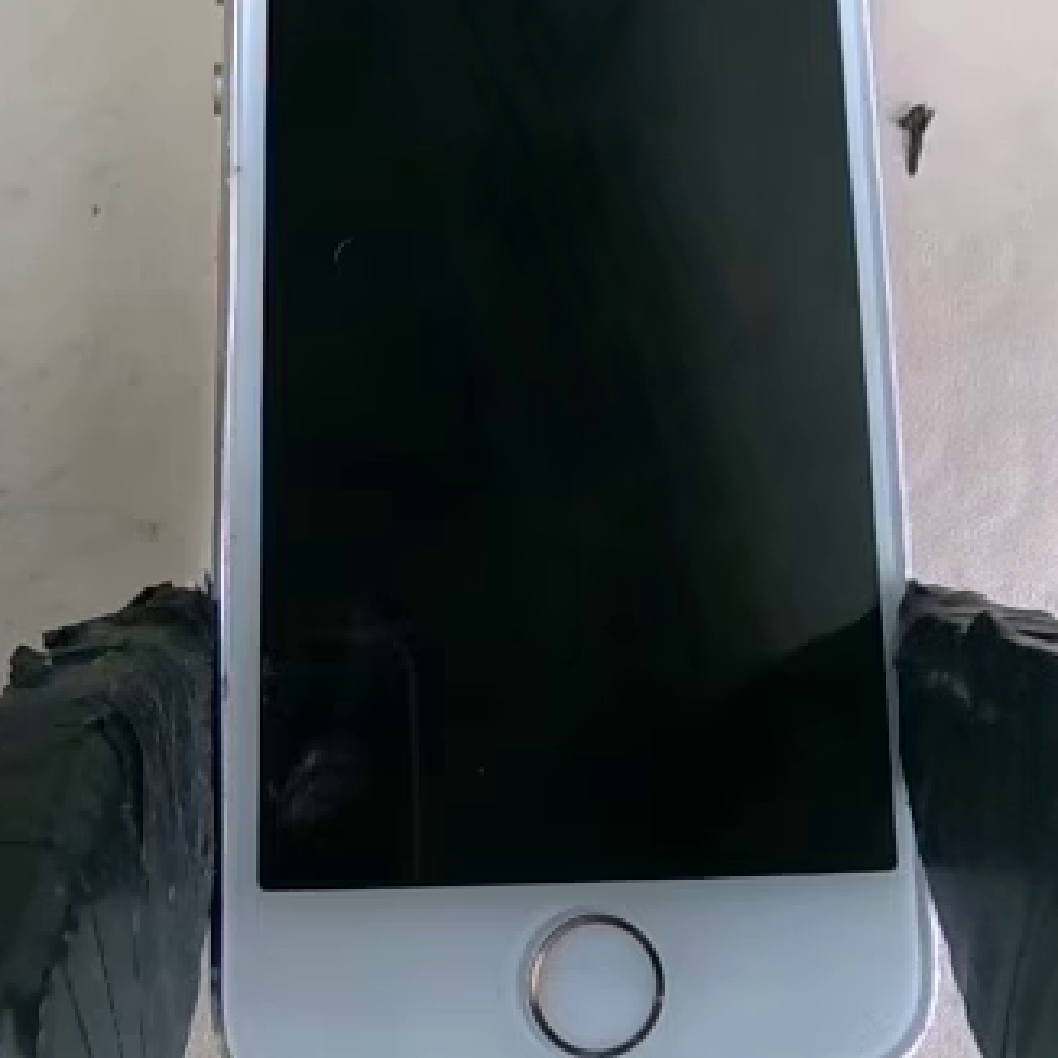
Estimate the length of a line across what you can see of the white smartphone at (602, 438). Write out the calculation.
True size ≈ 5.4 cm
Edge pixels: (222, 438), (897, 438)
Apparent size = 897 - 222 = 675 px
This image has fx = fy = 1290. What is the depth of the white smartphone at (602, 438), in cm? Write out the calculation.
Depth = focal length * true size / apparent size = 1290 * 5.4 / 675 = 10.3 cm
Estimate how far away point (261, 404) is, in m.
0.097
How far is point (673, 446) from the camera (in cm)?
10.0
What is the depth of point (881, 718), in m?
0.098
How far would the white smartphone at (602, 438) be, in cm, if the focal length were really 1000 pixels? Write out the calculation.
Depth = focal length * true size / apparent size = 1000 * 5.4 / 675 = 8.0 cm
